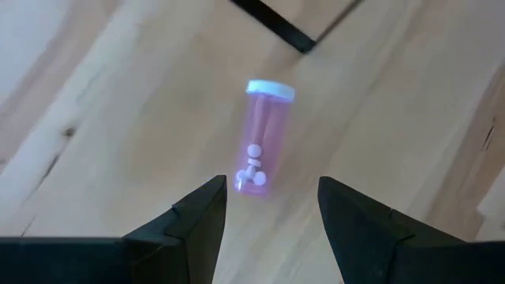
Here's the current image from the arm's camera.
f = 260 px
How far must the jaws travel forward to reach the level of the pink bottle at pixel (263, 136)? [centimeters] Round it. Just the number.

7

